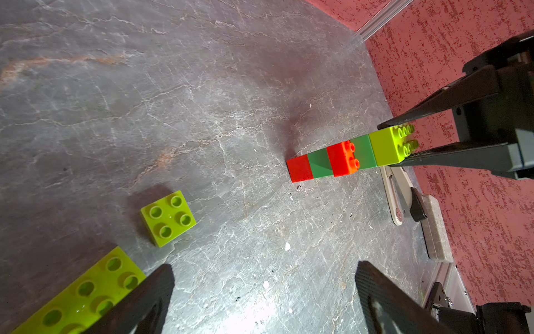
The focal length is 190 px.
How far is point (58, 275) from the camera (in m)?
0.122
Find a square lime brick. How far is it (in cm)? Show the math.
Location: (169, 219)
Opposite edges: (159, 199), (177, 236)
Size in the image = √((177 − 159)² + (236 − 199)²) = 41 px
Physical size ≈ 3.1 cm
Depth = focal length × physical size ÷ size in the image = 190 × 3.1 ÷ 41 = 14.4 cm
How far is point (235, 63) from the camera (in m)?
0.270
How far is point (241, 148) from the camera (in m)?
0.236
